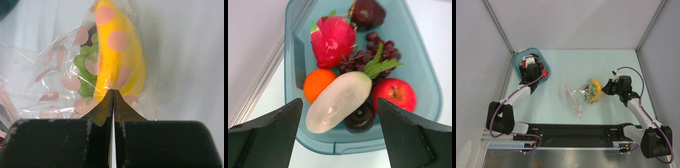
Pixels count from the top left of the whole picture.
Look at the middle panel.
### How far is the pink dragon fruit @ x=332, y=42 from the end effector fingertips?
about 14.1 centimetres

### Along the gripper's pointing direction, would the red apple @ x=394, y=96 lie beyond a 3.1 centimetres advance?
yes

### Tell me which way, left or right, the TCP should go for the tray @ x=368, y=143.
right

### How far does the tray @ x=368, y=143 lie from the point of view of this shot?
about 19.8 centimetres

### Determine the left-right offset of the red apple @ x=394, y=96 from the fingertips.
9.1 centimetres to the right

